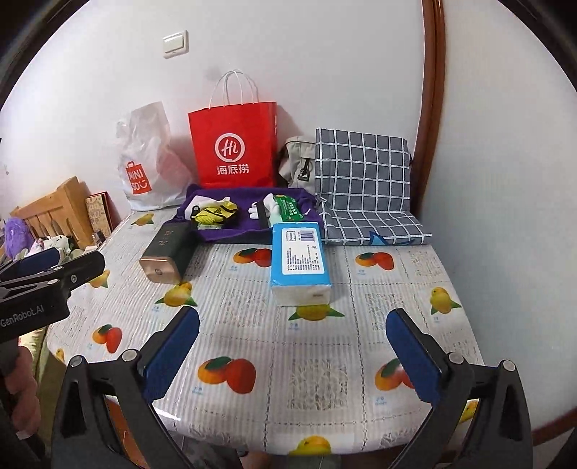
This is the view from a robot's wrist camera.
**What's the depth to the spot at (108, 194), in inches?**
about 29 in

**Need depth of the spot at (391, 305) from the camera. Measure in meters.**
about 0.35 m

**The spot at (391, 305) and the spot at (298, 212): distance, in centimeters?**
about 28 cm

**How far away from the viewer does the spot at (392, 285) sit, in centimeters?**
about 38 cm

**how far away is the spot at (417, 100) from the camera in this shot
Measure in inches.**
about 21 in

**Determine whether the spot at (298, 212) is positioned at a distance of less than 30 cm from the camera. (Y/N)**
N

